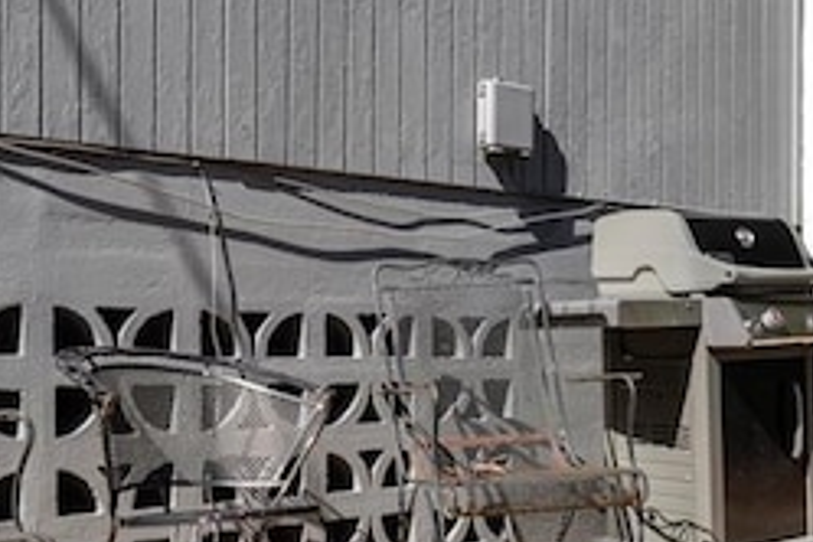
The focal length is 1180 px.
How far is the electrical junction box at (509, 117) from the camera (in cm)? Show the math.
Edge pixels: (505, 79), (505, 156)
Real size ~ 26.4 cm
Size in the image = 156 - 79 = 77 px
Depth = focal length * real size / size in the image = 1180 * 26.4 / 77 = 404.6 cm
